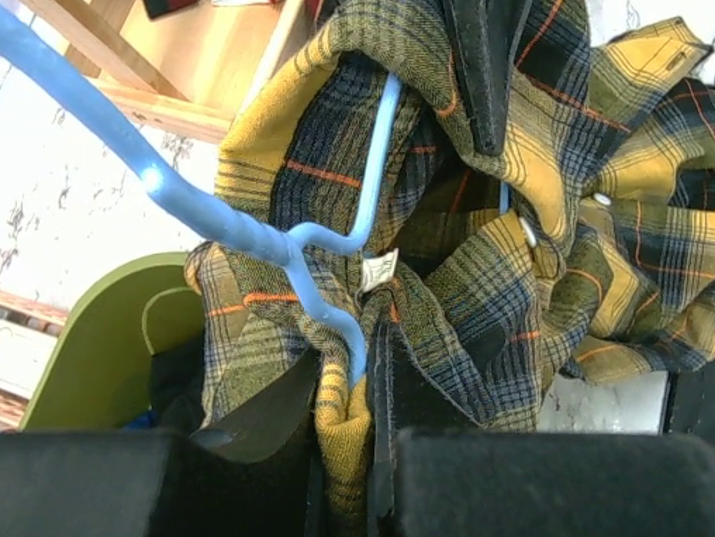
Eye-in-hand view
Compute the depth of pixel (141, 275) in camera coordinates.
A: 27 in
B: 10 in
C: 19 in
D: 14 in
D

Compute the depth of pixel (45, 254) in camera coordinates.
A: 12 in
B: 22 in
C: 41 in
B

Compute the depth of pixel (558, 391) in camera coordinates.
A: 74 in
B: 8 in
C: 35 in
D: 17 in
D

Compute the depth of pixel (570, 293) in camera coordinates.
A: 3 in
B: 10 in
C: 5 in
B

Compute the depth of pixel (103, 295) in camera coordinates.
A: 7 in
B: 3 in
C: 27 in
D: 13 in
D

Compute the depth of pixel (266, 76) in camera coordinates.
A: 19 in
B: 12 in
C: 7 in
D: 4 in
A

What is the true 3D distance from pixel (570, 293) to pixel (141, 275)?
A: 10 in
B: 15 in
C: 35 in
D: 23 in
A

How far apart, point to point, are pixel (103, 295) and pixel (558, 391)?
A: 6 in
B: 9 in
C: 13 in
C

